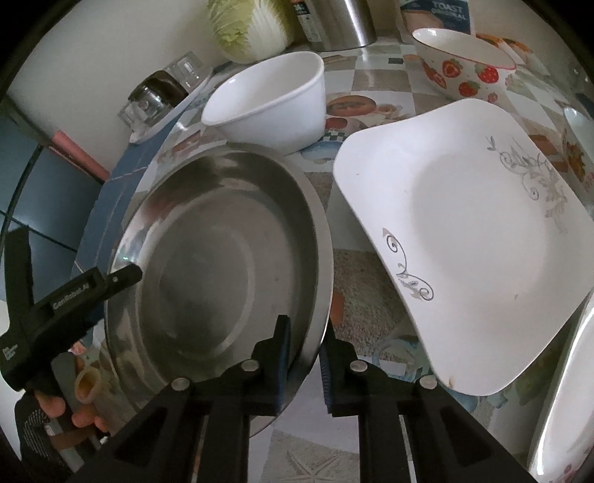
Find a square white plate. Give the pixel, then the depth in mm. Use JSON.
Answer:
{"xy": [472, 237], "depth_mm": 110}

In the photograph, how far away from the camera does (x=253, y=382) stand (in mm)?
73

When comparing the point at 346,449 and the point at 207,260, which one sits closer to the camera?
the point at 346,449

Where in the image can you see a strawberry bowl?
(463, 62)

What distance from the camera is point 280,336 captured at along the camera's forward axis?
3.91 inches

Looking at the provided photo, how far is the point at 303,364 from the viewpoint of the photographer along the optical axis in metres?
0.095

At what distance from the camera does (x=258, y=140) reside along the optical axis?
0.161 metres

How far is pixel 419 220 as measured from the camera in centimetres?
12.4

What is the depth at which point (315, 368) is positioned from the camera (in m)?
0.124

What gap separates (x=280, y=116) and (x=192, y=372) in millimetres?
202

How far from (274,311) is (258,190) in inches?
3.71

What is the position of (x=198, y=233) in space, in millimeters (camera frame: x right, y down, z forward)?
(-92, -25, 188)

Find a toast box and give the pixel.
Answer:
(434,14)

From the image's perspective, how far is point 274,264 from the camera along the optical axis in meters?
0.155

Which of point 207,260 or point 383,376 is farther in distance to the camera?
point 207,260

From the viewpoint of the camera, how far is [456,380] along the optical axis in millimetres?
72

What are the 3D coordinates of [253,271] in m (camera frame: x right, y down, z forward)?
(-0.033, 0.007, 0.158)

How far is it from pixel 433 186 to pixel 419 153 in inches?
1.05

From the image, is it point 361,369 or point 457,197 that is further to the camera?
point 457,197

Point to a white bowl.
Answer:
(270, 100)

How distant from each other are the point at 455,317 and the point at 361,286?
5.8cm
